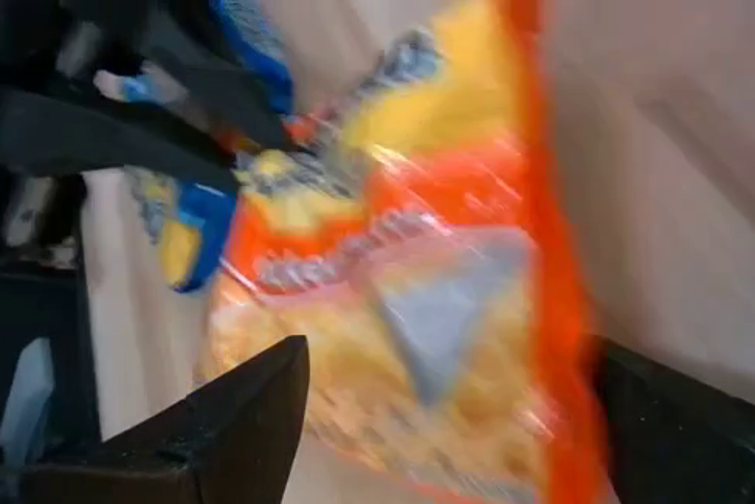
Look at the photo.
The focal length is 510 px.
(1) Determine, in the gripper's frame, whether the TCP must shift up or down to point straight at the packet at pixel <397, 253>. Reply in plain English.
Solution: It's up.
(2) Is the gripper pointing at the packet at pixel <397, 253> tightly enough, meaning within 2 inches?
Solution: Yep.
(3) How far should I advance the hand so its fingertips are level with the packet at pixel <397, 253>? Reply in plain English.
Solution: 0.3 inches more.
